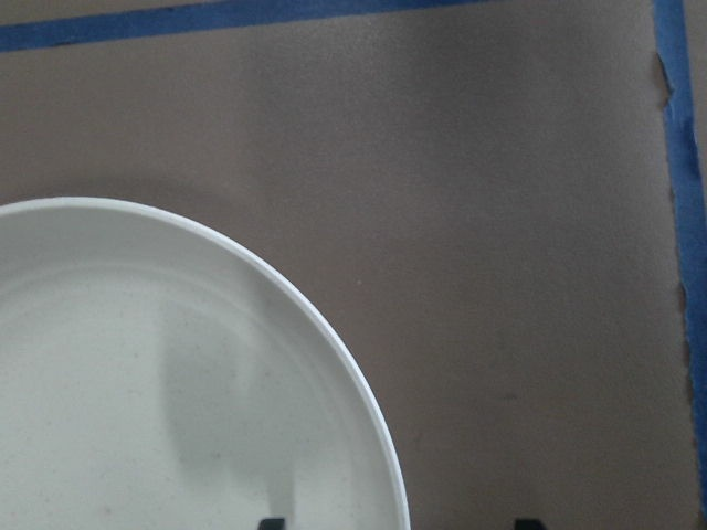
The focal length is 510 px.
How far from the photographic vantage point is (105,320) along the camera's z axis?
0.576ft

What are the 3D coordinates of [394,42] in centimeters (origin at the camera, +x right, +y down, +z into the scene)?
(1.4, -7.6, 17.6)

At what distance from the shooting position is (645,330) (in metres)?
0.167

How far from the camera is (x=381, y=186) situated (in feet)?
0.572

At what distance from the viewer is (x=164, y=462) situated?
173mm

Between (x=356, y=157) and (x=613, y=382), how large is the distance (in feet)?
0.371

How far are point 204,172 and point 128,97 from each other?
0.039 metres

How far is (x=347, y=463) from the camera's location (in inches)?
6.45

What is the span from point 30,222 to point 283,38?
103 mm

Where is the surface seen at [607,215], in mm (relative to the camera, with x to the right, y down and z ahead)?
(83, -16, 169)

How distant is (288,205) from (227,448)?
3.34 inches

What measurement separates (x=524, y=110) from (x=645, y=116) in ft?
0.131

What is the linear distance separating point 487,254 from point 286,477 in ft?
0.328

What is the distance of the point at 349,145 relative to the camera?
176 mm

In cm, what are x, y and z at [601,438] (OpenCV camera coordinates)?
(8.0, 5.7, 16.6)

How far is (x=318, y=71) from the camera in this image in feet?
0.582

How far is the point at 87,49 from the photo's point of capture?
7.22 inches

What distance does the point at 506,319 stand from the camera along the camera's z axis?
0.557 feet
